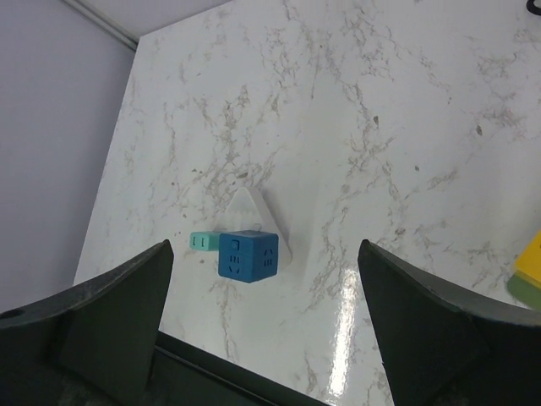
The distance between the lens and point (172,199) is 671 millimeters.
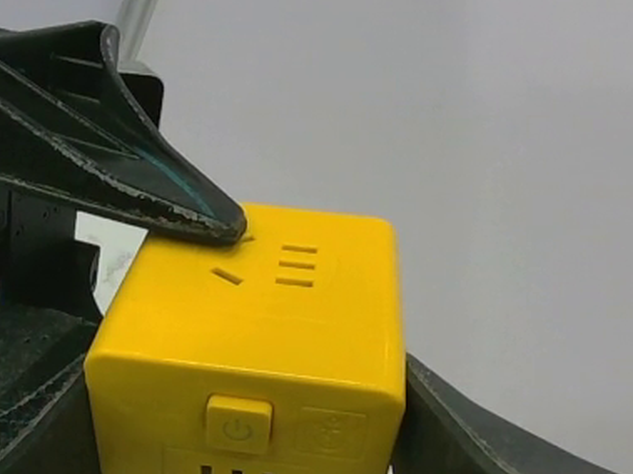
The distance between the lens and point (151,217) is 138 millimeters.
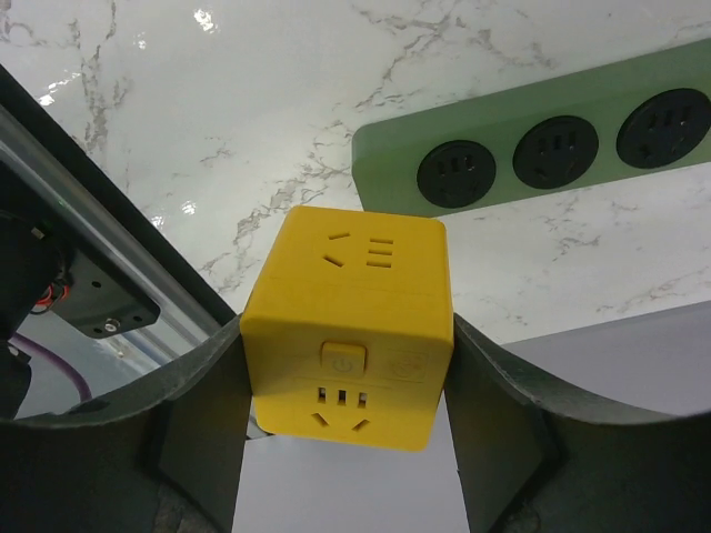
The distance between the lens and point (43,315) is 335 millimeters.
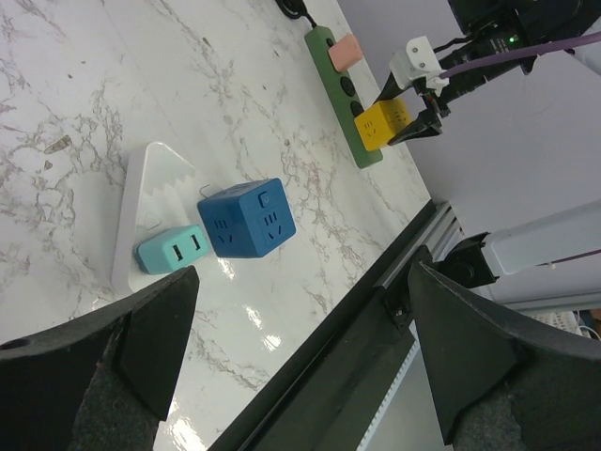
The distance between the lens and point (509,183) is 777 millimeters.
